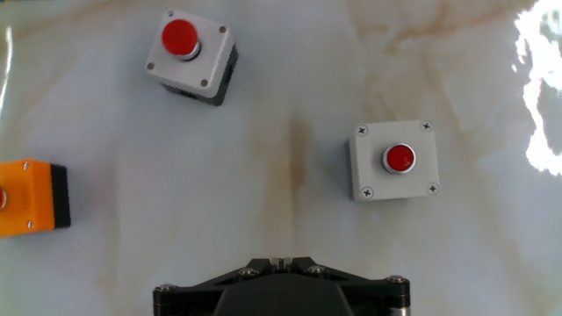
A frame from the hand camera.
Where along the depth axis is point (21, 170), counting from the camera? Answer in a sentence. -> From the viewpoint of this photo, point (21, 170) is 406 mm away.
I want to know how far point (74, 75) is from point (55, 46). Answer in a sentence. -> Taking depth into account, point (74, 75) and point (55, 46) are 46 mm apart.
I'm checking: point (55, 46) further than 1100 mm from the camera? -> Nope.
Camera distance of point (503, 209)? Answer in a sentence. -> In this image, the depth of point (503, 209) is roughly 447 mm.
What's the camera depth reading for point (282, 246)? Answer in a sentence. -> The distance from the camera to point (282, 246) is 451 mm.
